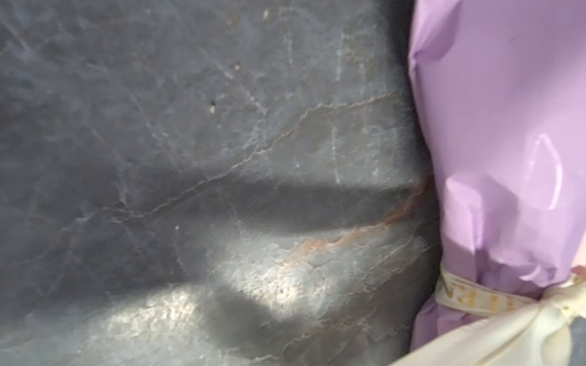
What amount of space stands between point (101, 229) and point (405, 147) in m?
0.13

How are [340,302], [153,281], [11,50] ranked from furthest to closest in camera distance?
[340,302] > [153,281] > [11,50]

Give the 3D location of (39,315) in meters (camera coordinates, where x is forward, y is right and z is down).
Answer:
(0.098, -0.081, 0.039)

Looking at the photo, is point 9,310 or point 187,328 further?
point 187,328

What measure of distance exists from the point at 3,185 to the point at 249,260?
80 mm

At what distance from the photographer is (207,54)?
0.11 metres

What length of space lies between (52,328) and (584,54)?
0.565ft

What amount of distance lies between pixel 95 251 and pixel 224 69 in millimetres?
70

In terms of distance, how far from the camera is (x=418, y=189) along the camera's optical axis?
6.41 inches

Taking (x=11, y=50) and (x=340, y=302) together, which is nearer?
(x=11, y=50)

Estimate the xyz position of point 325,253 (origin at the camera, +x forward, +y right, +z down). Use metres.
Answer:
(0.145, 0.014, 0.029)

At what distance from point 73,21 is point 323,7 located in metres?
0.08

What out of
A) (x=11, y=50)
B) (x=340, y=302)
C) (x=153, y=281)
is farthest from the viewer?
(x=340, y=302)

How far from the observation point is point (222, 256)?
0.403 ft

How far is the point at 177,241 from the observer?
0.375 ft

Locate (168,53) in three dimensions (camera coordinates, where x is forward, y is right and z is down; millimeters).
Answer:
(104, -38, -36)

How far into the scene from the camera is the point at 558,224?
11.7 cm

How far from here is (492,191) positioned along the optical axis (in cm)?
11.9

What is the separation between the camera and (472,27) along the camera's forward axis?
10.5cm

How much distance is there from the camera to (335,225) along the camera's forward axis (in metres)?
0.14

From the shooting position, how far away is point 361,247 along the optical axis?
15.3 cm

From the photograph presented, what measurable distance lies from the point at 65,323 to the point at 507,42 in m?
0.16

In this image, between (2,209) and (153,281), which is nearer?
(2,209)
